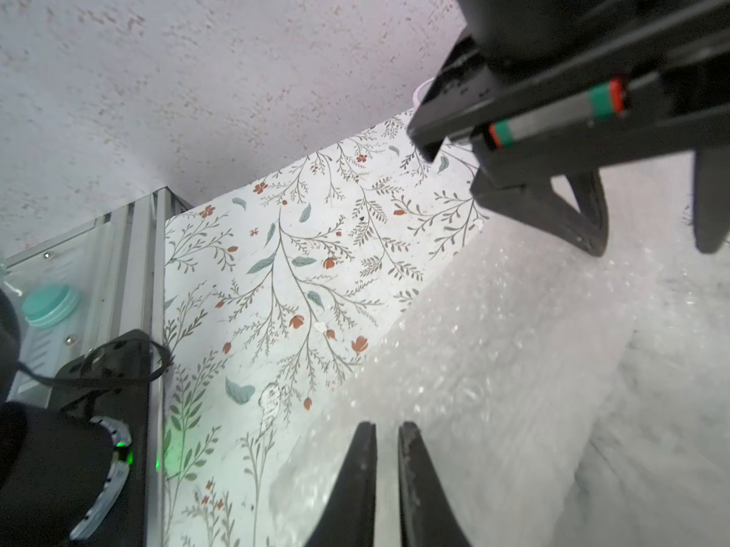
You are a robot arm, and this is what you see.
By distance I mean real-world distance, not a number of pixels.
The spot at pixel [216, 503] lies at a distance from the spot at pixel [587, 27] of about 256 mm.
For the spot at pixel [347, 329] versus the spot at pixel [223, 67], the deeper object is the spot at pixel [223, 67].
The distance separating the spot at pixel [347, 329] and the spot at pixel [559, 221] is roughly 160 mm.
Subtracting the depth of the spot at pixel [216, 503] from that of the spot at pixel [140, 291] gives 123 mm.
